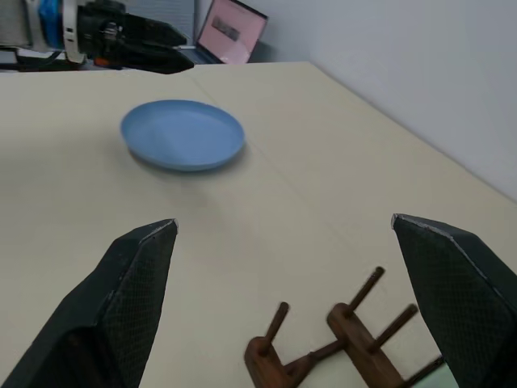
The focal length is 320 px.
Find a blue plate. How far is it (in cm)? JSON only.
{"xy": [180, 135], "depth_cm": 50.8}
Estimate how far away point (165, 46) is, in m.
0.343
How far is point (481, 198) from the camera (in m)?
0.558
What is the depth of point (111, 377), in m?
0.062
